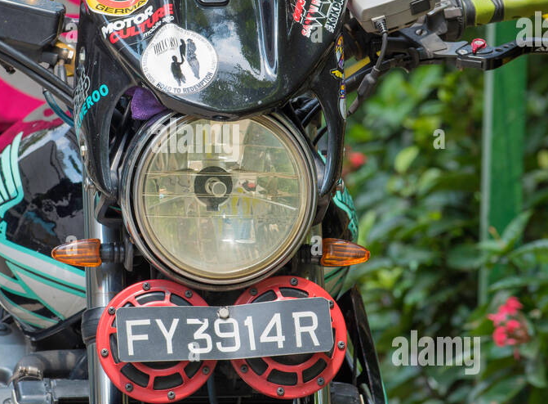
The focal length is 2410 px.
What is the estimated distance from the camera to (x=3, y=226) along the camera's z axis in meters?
3.97

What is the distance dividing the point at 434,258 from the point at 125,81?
11.0 ft

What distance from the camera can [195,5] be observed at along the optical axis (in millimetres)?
3154

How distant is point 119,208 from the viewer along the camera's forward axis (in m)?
3.26

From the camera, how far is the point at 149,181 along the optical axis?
3.10 m

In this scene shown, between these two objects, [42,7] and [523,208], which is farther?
[523,208]

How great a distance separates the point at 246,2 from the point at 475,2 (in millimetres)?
774

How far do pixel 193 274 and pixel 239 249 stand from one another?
7 cm

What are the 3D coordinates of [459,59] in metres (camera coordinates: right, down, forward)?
(0.29, -0.22, 3.73)

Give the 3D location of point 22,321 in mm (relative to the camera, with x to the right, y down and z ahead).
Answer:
(-421, 200, 4022)

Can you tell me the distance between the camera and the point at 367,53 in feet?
12.5

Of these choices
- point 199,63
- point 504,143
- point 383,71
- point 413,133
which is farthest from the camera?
point 413,133

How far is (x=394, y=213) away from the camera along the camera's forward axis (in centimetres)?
677

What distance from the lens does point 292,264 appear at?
337 cm

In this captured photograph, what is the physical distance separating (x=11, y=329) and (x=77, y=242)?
103cm

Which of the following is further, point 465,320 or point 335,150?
point 465,320

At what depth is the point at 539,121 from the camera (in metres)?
7.91

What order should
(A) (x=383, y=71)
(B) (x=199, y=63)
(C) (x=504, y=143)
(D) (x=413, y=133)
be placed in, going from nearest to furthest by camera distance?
(B) (x=199, y=63)
(A) (x=383, y=71)
(C) (x=504, y=143)
(D) (x=413, y=133)

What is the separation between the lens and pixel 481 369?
602cm

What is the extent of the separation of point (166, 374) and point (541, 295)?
2677 mm

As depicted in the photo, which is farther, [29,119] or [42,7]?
[29,119]

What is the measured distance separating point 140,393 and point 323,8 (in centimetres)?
58

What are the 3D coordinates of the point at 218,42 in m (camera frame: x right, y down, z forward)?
(-0.07, -0.20, 3.10)
